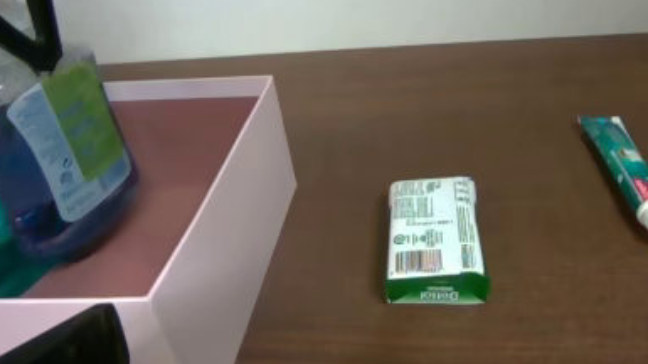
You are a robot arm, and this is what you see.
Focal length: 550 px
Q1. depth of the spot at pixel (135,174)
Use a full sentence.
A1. The spot at pixel (135,174) sits 38.1 cm from the camera.

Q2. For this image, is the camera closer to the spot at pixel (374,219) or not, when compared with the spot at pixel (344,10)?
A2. yes

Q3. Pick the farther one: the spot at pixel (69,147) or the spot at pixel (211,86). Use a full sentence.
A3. Between the spot at pixel (69,147) and the spot at pixel (211,86), the object deeper in the scene is the spot at pixel (211,86).

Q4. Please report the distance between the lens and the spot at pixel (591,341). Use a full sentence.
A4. The distance between the camera and the spot at pixel (591,341) comes out to 27.3 cm.

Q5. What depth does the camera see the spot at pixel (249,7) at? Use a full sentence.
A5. The depth of the spot at pixel (249,7) is 61.1 cm.

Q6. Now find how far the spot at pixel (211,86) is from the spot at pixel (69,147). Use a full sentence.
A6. The distance separating the spot at pixel (69,147) and the spot at pixel (211,86) is roughly 9.5 cm.

